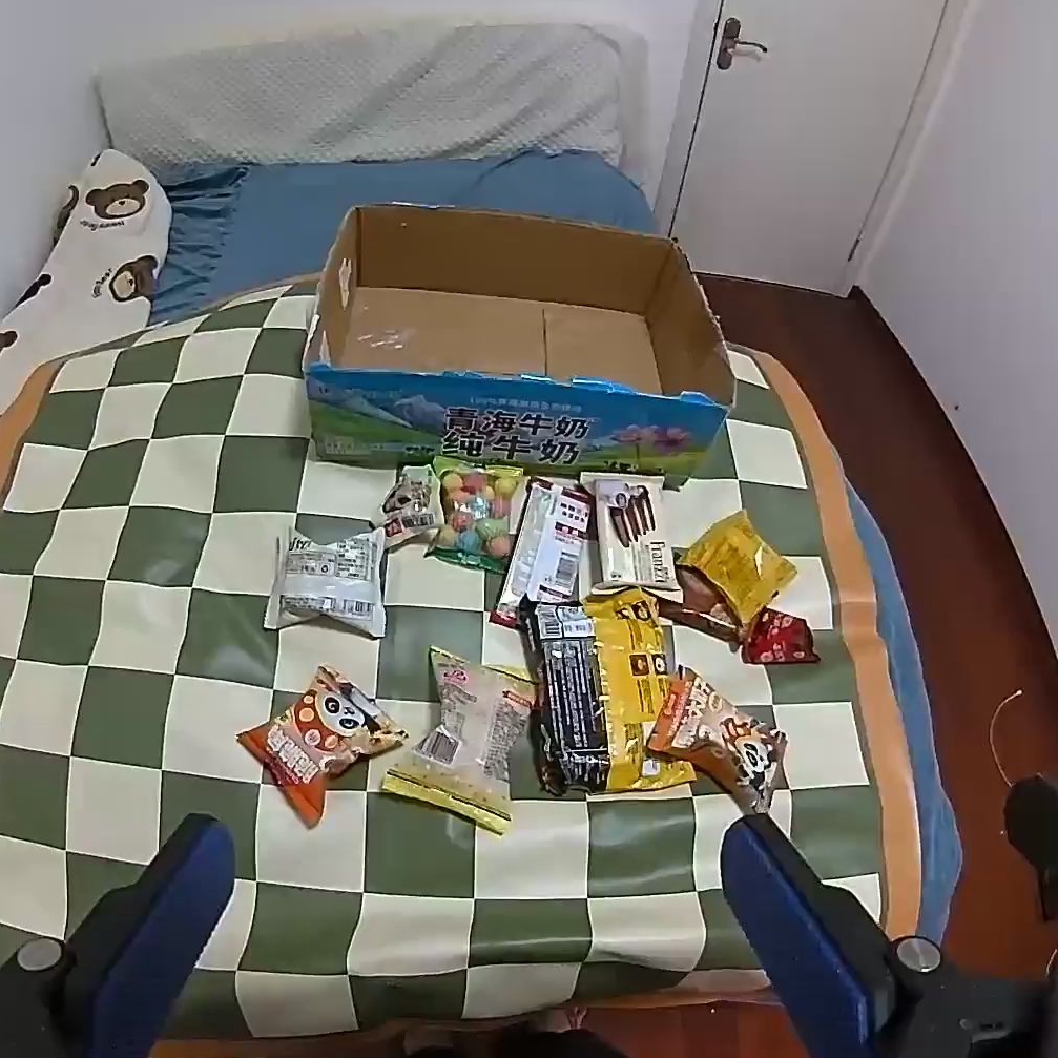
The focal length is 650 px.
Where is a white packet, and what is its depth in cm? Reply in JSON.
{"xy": [329, 582], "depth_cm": 43.8}
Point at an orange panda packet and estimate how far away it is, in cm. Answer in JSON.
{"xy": [318, 743], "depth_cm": 40.4}
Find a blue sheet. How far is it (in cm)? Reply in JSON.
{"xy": [429, 191], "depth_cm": 124.4}
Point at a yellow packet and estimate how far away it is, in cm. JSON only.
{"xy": [634, 690], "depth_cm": 42.8}
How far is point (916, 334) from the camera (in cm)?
168.2
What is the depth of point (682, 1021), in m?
0.953
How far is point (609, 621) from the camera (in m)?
0.449
